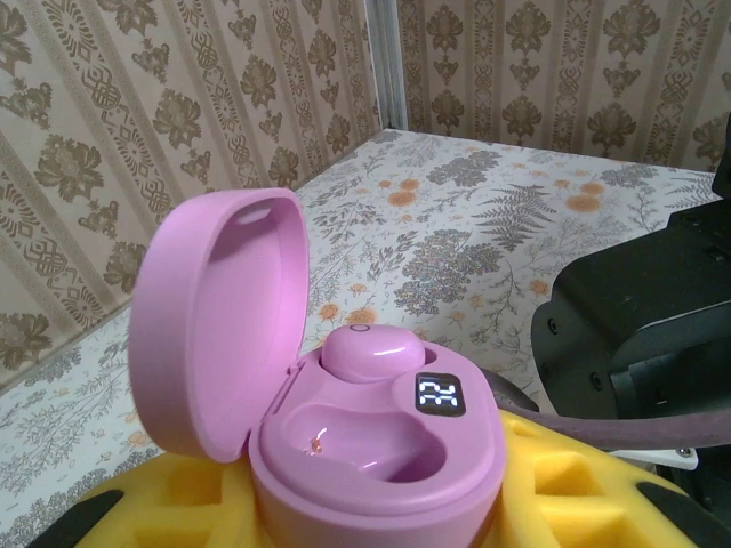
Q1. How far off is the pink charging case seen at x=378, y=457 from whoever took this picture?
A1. 6.8 cm.

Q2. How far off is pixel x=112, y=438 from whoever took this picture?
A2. 39.0 cm.

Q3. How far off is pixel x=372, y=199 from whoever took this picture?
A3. 65.0 cm.

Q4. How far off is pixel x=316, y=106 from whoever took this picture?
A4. 74.5 cm.

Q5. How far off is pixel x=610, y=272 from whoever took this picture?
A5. 14.7 cm.

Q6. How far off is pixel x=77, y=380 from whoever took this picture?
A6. 45.1 cm.

